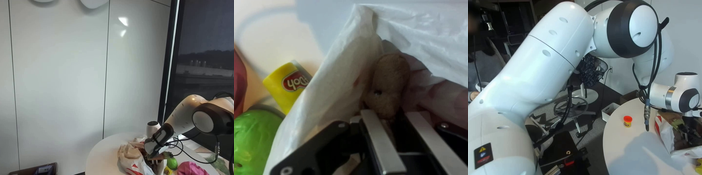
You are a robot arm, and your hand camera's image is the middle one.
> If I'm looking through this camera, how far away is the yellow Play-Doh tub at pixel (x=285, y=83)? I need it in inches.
approx. 7.0 in
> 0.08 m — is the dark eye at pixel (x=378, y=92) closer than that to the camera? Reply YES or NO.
NO
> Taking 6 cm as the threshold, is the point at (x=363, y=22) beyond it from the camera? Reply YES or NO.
YES
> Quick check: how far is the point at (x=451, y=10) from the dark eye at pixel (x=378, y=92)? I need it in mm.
approx. 76 mm
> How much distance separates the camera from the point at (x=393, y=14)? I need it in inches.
approx. 5.6 in
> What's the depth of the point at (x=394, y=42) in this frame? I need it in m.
approx. 0.149 m
